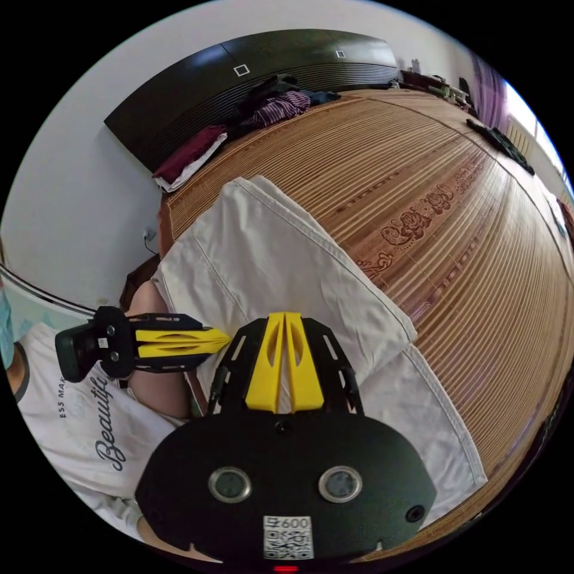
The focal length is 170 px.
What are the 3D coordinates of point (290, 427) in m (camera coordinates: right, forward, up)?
(0.001, 0.045, -0.043)

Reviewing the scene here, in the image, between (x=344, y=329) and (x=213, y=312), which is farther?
(x=213, y=312)

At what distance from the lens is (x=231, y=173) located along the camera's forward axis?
423 millimetres

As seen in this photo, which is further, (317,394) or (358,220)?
(358,220)

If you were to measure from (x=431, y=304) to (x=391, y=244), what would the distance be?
111mm

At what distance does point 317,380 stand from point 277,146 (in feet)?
1.969

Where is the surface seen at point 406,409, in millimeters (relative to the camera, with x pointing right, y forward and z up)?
(161, 157, -153)

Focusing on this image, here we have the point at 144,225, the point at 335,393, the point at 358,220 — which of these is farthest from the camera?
the point at 144,225

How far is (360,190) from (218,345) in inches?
14.61

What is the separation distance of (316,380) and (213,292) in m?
0.249

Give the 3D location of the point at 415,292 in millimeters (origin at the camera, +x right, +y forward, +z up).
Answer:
(185, 199, 4)

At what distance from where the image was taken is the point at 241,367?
7.3cm

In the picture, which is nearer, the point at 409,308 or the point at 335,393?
the point at 335,393

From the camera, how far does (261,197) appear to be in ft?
0.932

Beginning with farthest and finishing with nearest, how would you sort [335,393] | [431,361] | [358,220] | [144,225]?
[144,225] > [358,220] > [431,361] > [335,393]

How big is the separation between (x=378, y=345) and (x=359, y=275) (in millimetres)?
85

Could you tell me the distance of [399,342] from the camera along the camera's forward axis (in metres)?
0.165

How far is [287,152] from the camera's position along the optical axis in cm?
37.6

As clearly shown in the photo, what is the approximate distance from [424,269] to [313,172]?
1.012 ft

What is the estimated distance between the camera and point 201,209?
15.98 inches

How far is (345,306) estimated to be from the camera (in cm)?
18.7

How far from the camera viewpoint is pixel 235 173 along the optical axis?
1.362 feet

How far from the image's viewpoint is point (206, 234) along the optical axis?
12.42 inches
